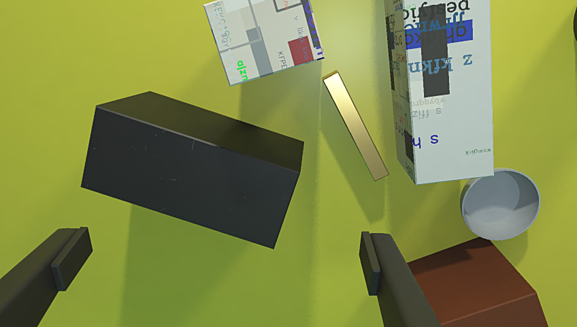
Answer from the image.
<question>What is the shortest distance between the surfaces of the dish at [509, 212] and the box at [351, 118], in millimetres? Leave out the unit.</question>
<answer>55</answer>
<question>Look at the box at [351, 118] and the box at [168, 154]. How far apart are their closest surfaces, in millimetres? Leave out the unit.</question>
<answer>33</answer>
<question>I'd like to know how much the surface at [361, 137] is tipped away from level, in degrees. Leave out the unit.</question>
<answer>0</answer>
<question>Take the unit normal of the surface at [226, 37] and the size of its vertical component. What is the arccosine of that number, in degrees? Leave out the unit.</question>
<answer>0</answer>
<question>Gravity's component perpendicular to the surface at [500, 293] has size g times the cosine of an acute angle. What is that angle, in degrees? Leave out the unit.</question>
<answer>90</answer>
